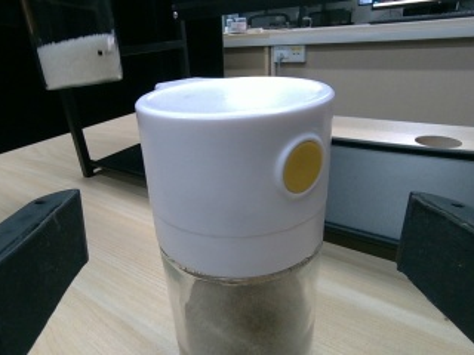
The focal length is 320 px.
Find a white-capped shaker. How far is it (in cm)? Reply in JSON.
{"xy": [237, 184], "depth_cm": 8.6}
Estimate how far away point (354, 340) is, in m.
0.175
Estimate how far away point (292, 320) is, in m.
0.113
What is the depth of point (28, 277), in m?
0.067
